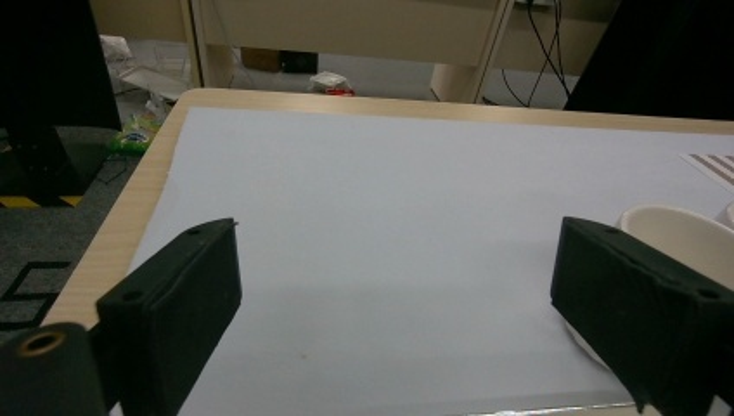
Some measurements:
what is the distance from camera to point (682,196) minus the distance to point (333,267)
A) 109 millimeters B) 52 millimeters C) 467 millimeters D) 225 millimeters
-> A
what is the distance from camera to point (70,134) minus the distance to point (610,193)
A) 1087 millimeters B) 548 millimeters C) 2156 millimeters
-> A
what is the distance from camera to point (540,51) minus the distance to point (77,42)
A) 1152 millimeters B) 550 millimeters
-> B
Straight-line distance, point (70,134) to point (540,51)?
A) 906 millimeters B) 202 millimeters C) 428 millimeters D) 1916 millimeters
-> D
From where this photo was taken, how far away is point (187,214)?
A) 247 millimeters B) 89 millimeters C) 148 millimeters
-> A
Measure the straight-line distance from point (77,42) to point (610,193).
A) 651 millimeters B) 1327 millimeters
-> B
